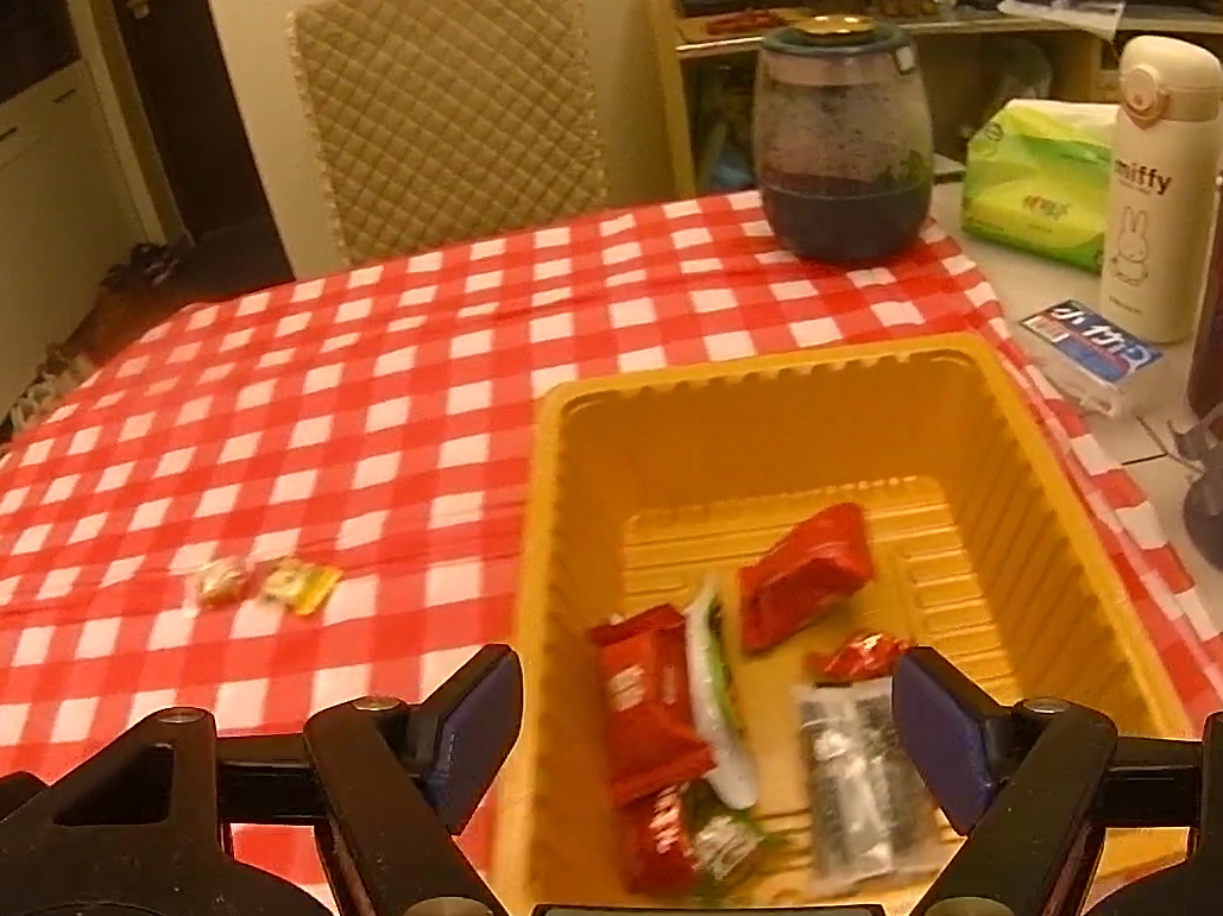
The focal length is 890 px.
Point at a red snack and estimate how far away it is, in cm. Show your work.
Location: (818, 563)
Edge pixels: (741, 615), (866, 531)
Apparent size = √((866 - 741)² + (615 - 531)²) = 151 px
Real size ≈ 6.3 cm
Distance = focal length × real size / apparent size = 890 × 6.3 / 151 = 37.1 cm
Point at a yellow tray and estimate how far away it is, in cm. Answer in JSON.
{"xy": [673, 478], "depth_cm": 42.8}
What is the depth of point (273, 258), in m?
2.693
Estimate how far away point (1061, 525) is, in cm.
31.3
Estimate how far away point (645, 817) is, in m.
0.283
